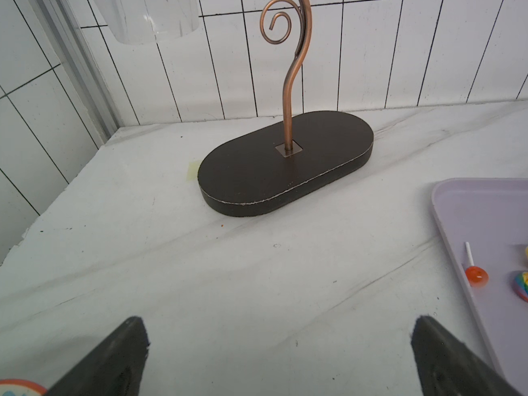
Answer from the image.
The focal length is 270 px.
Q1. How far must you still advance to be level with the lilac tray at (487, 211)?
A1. 13.7 centimetres

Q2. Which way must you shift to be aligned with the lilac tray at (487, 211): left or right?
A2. right

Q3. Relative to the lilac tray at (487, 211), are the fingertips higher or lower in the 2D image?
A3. lower

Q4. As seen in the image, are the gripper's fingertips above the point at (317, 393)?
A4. yes

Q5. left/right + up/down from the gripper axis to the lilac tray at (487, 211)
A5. right by 18.7 centimetres, down by 4.6 centimetres

